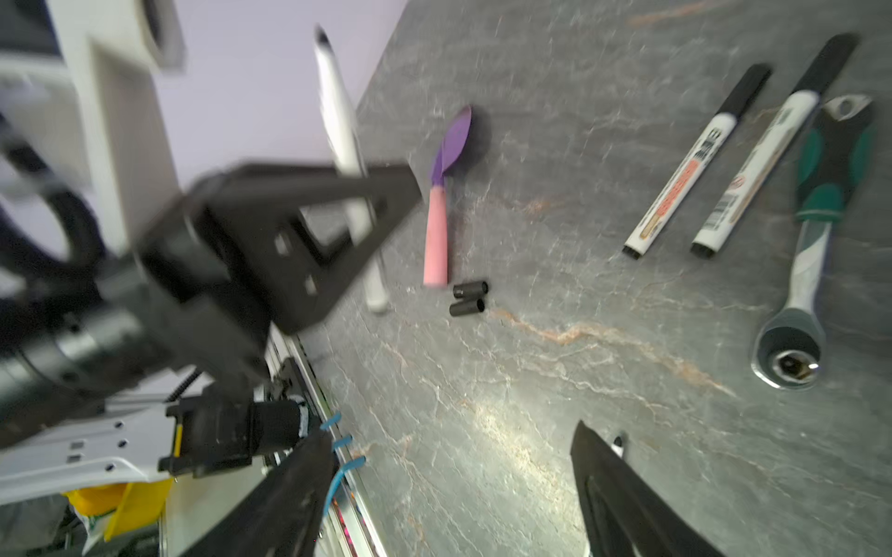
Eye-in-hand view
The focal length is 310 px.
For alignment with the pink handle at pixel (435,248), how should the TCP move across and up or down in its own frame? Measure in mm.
16 to the left / 38 down
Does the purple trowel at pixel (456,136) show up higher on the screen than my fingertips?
yes
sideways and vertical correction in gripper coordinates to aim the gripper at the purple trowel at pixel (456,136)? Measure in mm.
6 to the right / 59 up
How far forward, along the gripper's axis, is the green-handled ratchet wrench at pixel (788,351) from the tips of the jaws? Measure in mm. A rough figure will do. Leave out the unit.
63
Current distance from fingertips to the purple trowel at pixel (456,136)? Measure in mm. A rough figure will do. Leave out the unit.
309
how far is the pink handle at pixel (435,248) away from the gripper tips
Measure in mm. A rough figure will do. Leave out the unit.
243
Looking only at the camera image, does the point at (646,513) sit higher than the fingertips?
no
